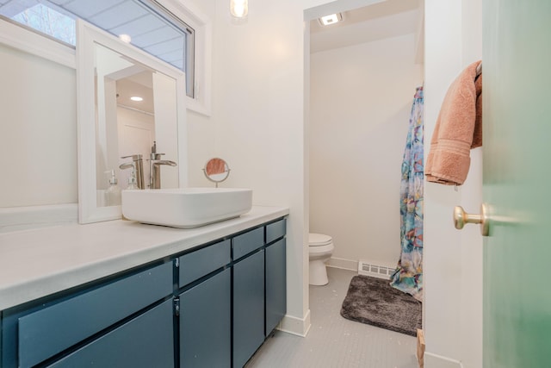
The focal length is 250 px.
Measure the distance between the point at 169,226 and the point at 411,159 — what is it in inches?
84.0

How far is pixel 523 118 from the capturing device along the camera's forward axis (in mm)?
368

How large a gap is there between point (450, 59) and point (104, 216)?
1871mm

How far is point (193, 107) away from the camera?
5.72 feet

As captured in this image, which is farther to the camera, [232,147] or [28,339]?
[232,147]

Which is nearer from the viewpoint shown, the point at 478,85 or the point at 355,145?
the point at 478,85

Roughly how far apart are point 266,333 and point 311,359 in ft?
0.97

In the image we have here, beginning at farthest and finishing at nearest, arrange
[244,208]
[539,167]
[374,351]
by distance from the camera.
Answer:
1. [374,351]
2. [244,208]
3. [539,167]

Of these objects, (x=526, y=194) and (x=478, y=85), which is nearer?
(x=526, y=194)

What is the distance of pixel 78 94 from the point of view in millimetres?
1092

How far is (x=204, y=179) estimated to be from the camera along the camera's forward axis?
1861 mm

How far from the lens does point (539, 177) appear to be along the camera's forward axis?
0.32 meters

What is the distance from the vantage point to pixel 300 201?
1685 mm

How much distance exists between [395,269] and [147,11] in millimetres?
2898

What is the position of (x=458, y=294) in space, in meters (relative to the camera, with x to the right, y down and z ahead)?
(0.94, 0.57, 1.29)

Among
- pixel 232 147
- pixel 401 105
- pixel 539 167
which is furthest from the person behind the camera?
pixel 401 105

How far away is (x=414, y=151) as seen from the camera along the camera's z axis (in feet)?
7.34

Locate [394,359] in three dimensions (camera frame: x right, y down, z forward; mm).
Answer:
(693, 1021, 1457)

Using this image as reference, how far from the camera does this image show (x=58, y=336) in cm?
56

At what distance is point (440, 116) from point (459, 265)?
0.79 m

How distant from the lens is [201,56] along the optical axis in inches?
73.8

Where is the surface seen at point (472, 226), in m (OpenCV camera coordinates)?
(0.92, 0.20, 1.17)

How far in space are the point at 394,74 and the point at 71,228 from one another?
2905 millimetres
